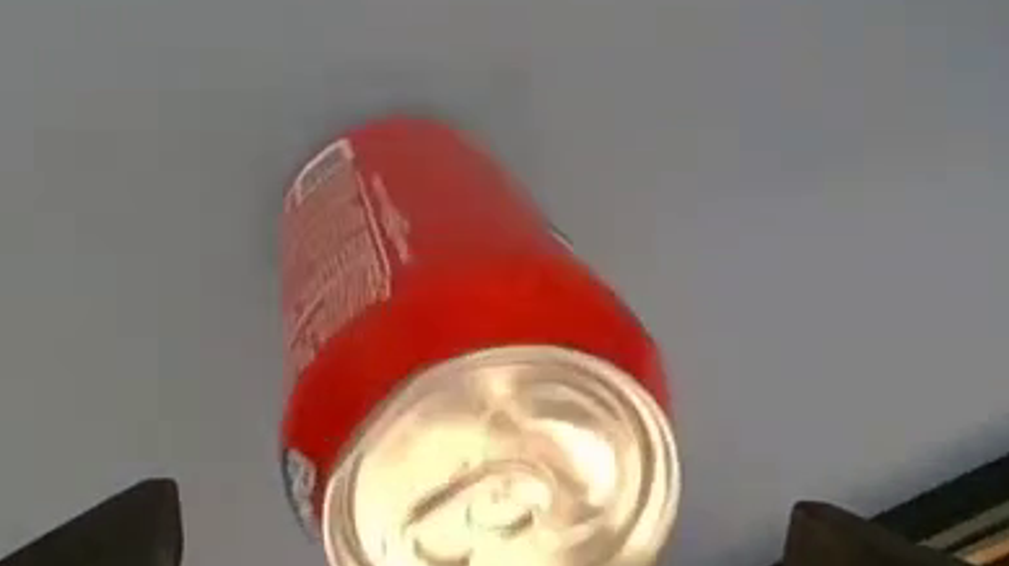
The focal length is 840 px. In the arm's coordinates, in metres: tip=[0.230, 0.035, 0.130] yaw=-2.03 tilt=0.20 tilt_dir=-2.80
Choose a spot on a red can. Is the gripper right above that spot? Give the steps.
Red can: at (460, 484)
Spot straight below the gripper: (479, 495)
Offset right in the image ~ -0.002 m
Offset up in the image ~ 0.002 m
Image right, in the arm's axes = (cos(yaw), sin(yaw)) = (cos(-2.03), sin(-2.03)) = (-0.443, -0.896)
Image up, in the arm's axes = (-sin(yaw), cos(yaw)) = (0.896, -0.443)
Move = offset right * image right + offset up * image up = -0.002 * (-0.443, -0.896) + 0.002 * (0.896, -0.443) = (0.003, 0.001) m
Goal = tip + move = (0.230, 0.035) + (0.003, 0.001) = (0.233, 0.036) m
Distance to move = sqrt(0.003**2 + 0.001**2) = 0.003 m
Lined up (within 0.02 m)? 0.003 < 0.02, so yes
